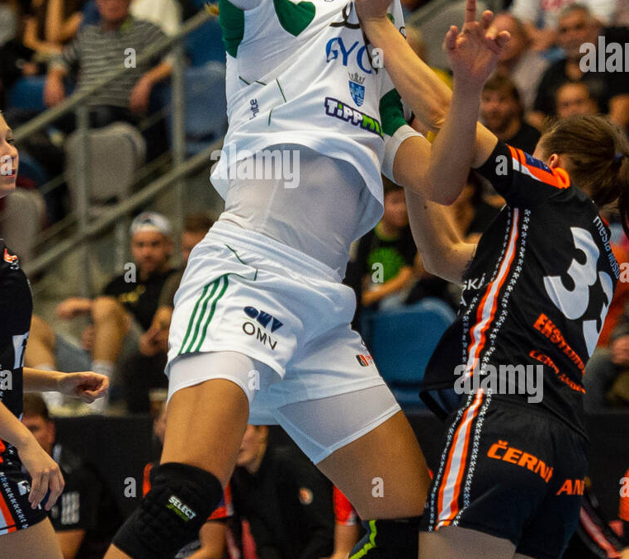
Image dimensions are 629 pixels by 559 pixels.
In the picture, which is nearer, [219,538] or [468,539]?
[468,539]

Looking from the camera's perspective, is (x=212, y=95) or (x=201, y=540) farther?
(x=212, y=95)

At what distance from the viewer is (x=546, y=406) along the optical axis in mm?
4335

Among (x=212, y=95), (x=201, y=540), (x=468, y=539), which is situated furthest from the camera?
(x=212, y=95)

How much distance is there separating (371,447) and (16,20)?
764 cm

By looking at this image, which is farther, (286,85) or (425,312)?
(425,312)

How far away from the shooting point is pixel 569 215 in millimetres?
4395

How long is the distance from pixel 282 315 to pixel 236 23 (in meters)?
0.90

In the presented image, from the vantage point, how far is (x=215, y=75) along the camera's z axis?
381 inches

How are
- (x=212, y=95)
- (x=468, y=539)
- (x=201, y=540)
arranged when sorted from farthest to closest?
1. (x=212, y=95)
2. (x=201, y=540)
3. (x=468, y=539)

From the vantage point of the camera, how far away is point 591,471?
7822 millimetres

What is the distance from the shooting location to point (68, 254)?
9818mm

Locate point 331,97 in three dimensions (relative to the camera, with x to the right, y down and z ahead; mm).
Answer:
(50, -538, 4528)

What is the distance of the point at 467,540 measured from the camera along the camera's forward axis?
4179 mm

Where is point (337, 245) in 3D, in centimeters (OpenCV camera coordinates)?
(7, -10, 458)

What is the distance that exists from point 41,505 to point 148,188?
5039 mm

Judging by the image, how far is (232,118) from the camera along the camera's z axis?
4.69 meters

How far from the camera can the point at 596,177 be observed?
462 cm

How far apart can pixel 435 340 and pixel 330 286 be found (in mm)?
3866

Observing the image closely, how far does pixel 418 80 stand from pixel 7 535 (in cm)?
178

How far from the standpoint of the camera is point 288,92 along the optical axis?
14.9ft

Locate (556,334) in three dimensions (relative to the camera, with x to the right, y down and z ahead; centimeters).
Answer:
(68, 15, 436)

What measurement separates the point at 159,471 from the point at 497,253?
113 cm
